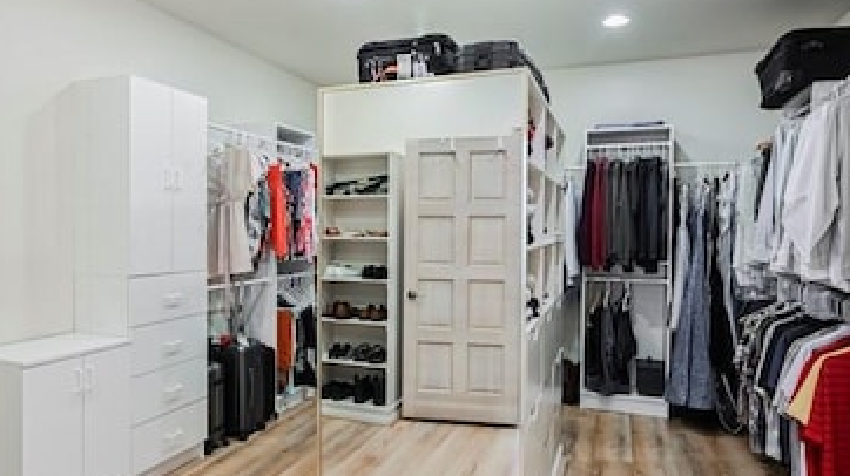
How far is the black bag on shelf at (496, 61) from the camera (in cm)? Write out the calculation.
Edges: (455, 56), (547, 85)
True span ≈ 38.7 cm
Apparent span = √((547 - 455)² + (85 - 56)²) = 96 px
Focal length ≈ 610 px
Depth = focal length · true span / apparent span = 610 · 38.7 / 96 = 245.9 cm
